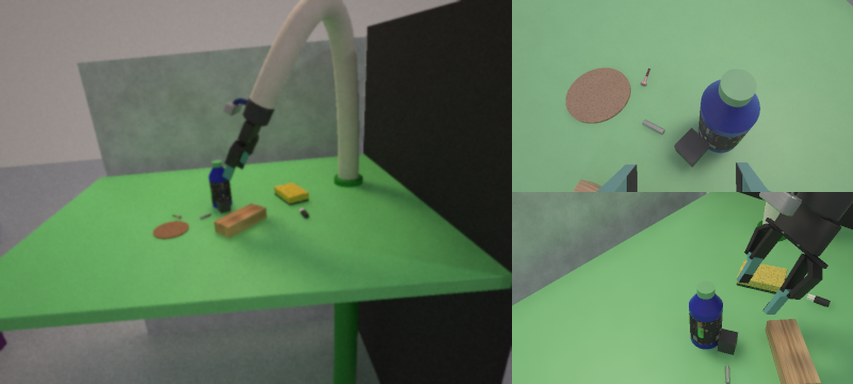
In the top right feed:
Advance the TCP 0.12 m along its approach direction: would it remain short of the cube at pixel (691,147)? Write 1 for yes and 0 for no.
0
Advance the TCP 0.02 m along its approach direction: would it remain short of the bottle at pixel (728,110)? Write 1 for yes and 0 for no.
1
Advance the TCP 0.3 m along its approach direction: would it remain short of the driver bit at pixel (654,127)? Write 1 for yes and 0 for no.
0
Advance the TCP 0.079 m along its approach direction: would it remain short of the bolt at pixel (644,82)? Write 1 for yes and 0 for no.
1
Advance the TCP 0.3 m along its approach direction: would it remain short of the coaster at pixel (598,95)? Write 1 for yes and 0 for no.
0
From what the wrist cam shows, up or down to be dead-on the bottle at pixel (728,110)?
up
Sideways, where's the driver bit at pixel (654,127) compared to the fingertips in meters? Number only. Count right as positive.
-0.053
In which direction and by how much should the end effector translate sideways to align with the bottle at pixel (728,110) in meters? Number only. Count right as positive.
+0.034
